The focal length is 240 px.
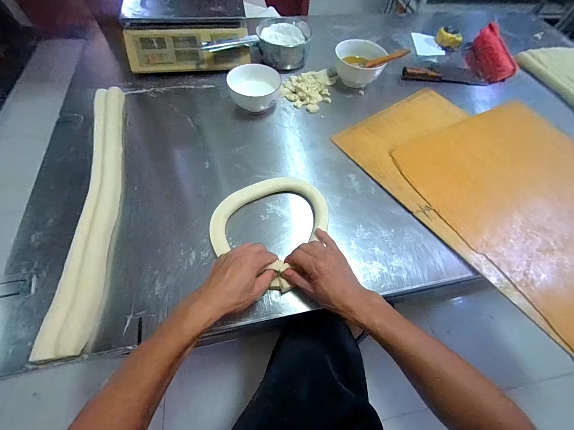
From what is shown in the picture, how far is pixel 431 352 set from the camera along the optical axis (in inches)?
13.15

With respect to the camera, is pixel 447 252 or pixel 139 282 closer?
pixel 139 282

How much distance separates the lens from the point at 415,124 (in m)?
0.667

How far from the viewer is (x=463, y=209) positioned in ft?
1.754

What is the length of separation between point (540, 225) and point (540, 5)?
2.095 metres

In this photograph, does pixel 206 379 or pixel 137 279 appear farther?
pixel 206 379

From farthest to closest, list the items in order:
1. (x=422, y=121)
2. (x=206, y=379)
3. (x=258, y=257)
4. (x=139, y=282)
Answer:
1. (x=206, y=379)
2. (x=422, y=121)
3. (x=139, y=282)
4. (x=258, y=257)

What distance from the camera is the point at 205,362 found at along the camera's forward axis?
1.097 meters

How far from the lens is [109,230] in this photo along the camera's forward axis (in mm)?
469

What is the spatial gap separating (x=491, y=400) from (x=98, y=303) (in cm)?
58.4

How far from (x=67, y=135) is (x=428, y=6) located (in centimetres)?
277.1

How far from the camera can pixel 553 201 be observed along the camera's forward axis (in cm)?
55.1

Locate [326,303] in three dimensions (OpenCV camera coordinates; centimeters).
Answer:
(6.1, 13.5, 37.3)

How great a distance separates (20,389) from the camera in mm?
995

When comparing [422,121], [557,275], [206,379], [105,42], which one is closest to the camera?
[557,275]

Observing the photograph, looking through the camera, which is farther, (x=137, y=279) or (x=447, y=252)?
(x=447, y=252)

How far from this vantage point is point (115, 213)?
1.624ft

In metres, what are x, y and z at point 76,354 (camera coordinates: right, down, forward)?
(-0.321, 0.213, 0.371)

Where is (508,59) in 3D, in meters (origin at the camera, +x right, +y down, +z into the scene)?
(0.741, -0.521, 0.813)

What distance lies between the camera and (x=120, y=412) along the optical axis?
26.9 centimetres

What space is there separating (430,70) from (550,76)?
426 millimetres

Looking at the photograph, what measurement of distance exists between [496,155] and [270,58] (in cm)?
68.2

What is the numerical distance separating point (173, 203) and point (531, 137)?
0.910 meters
